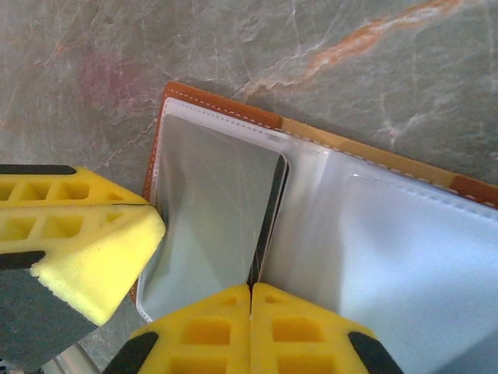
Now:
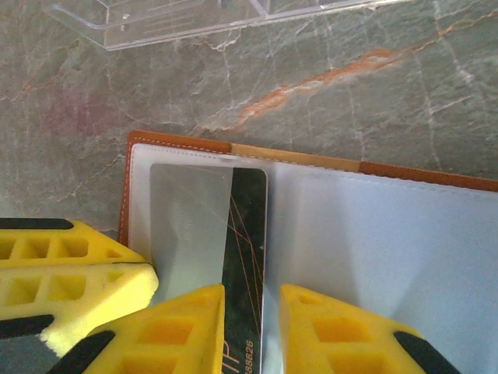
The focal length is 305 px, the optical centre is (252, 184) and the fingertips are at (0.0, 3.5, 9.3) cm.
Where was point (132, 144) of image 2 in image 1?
[165, 99]
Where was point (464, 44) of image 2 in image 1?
out of view
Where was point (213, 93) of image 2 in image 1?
[272, 38]
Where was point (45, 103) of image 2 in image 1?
[77, 64]
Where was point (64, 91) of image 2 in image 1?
[96, 49]
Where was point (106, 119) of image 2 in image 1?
[141, 79]
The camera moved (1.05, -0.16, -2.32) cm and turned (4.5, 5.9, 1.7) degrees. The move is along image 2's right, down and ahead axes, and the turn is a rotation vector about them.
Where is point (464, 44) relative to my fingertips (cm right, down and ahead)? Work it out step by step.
Same point in image 1: out of view, so can't triangulate
Depth ≈ 7.5 cm
Right of the camera = (x − centre x) × depth ÷ focal length = (464 − 252) × 7.5 ÷ 305 = 5.2 cm
Down from the camera = (y − centre y) × depth ÷ focal length = (44 − 184) × 7.5 ÷ 305 = -3.4 cm
Offset = (right, down, depth) − fingertips = (5.2, -3.4, 7.5) − (0.0, 3.5, 9.3) = (5.2, -6.9, -1.8) cm
Between the fingers? no
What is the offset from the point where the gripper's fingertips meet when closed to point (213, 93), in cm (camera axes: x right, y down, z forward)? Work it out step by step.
Same point in image 1: (272, 38)
Lens distortion: small
Without the rotation = (272, 38) rotated by (-4.5, -5.9, -1.7) degrees = (237, 66)
Disparity in y = 66 − 93 = -27 px
Pixels from centre = 66 − 184 = -118 px
Depth = (focal length × move down − pixels from centre × move ahead) ÷ disparity = (305 × (-0.16) − (-118) × (-2.32)) ÷ (-27) = (-48.8 − 273.76) ÷ (-27) = -322.56 ÷ (-27) = 11.9 cm
Right of the camera = (x − centre x) × depth ÷ focal length = (213 − 252) × 11.9 ÷ 305 = -1.5 cm
Down from the camera = (y − centre y) × depth ÷ focal length = (93 − 184) × 11.9 ÷ 305 = -3.6 cm
Offset = (right, down, depth) − fingertips = (-1.5, -3.6, 11.9) − (0.0, 3.5, 9.3) = (-1.5, -7.1, 2.6) cm
Between the fingers? no
